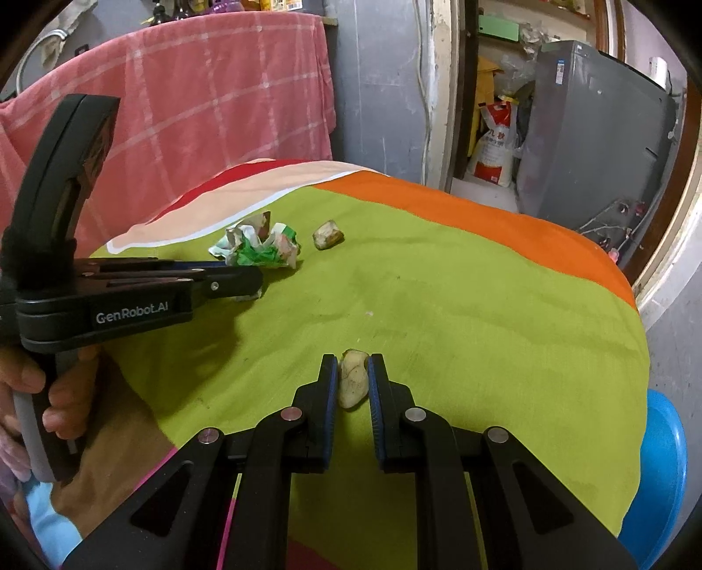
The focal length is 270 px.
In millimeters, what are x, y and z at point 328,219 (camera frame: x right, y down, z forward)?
(-15, -57, 207)

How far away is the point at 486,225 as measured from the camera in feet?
0.629

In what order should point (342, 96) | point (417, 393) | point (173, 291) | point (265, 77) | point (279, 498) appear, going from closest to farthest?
point (279, 498) → point (173, 291) → point (417, 393) → point (265, 77) → point (342, 96)

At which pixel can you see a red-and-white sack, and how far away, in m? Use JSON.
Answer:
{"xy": [493, 148], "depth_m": 1.124}

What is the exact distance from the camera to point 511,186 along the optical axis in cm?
121.0

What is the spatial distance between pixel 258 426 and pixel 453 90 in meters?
0.653

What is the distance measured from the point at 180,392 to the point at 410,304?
13.8 centimetres

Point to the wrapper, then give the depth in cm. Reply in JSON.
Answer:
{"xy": [258, 245], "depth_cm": 16.2}

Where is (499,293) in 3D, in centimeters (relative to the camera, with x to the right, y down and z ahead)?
(9.3, 0.1, 14.7)

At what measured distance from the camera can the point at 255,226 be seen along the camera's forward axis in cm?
16.2

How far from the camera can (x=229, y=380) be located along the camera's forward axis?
12.4 cm

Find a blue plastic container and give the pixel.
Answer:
(661, 473)

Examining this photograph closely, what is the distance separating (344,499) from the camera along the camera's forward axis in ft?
0.275

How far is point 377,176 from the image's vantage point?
0.256 meters

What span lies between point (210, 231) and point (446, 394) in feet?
0.711

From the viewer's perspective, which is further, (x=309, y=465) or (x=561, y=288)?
(x=561, y=288)

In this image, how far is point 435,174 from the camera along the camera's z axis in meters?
0.585

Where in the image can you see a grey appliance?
[588,131]

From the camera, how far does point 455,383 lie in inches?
4.51

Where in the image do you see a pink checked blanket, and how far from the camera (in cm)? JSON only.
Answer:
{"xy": [211, 109], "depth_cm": 26.6}

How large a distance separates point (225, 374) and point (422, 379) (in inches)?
3.93

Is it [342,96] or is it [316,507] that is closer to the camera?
[316,507]
